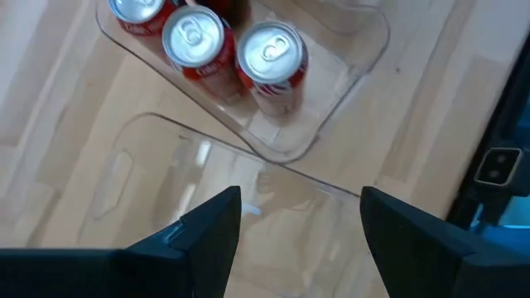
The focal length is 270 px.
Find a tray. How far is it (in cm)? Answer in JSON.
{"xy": [171, 166], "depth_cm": 35.3}
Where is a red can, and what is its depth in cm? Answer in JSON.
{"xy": [197, 36], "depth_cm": 22.2}
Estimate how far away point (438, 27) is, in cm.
32.9
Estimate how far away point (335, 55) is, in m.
0.340
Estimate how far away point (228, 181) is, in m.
0.345
